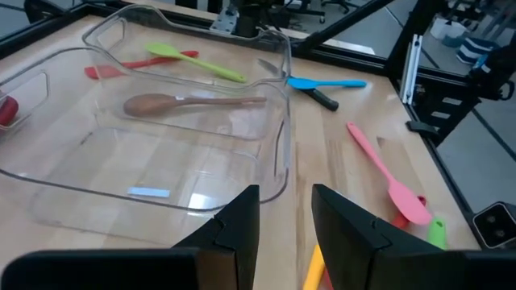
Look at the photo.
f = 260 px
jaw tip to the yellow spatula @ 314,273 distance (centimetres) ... 18.0
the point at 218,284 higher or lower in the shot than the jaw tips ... lower
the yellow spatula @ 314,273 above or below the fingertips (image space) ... below
